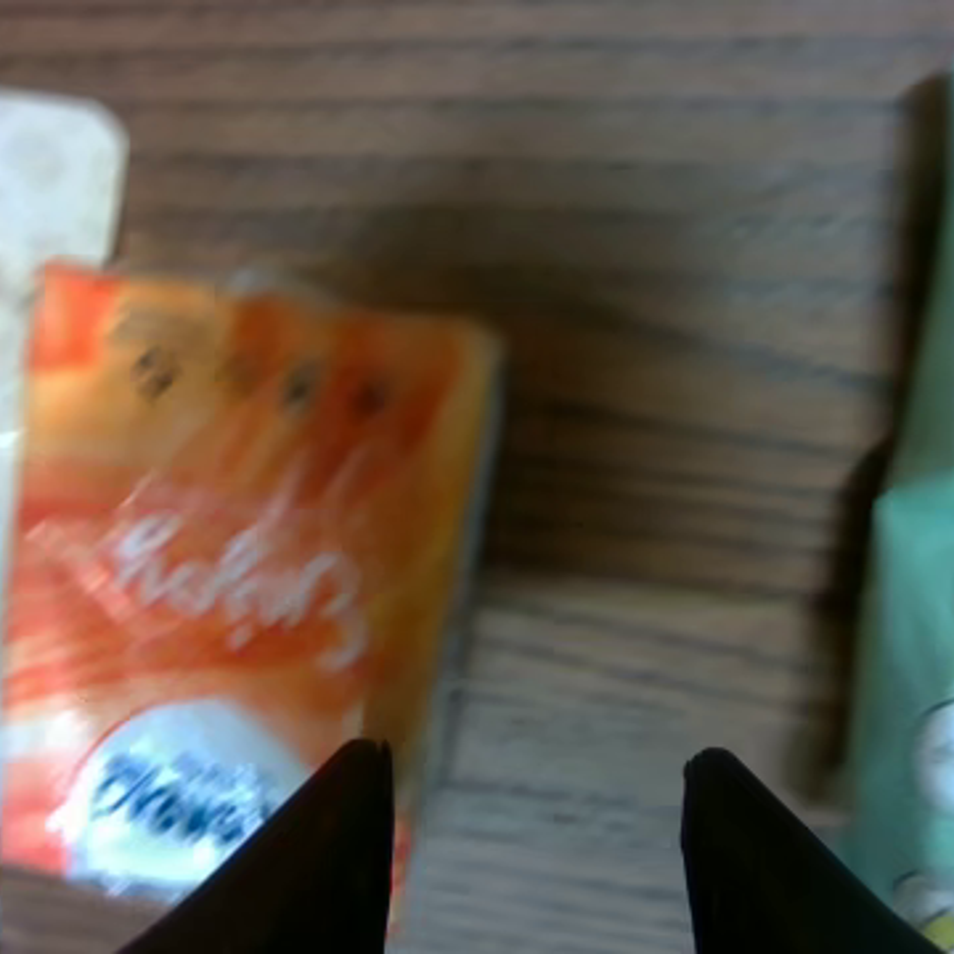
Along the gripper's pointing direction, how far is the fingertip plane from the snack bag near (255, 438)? 1.4 cm
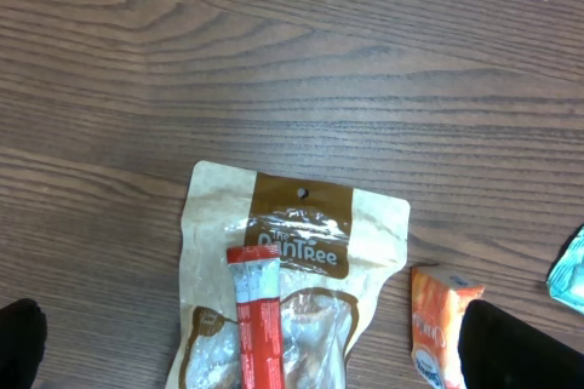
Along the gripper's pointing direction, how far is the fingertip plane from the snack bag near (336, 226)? 15.5 cm
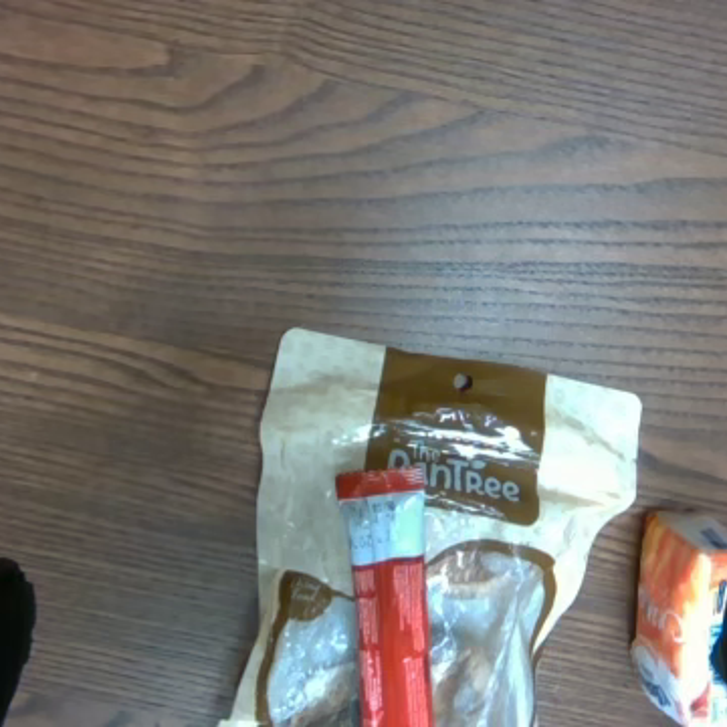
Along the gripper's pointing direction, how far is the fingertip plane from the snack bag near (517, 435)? 15.5 cm
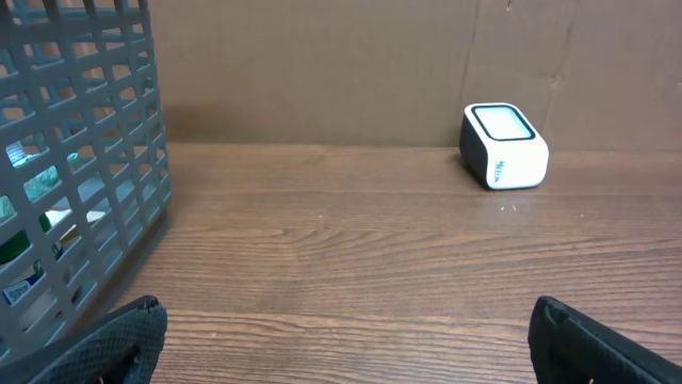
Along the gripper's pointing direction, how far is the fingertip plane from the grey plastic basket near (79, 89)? 16.6 cm
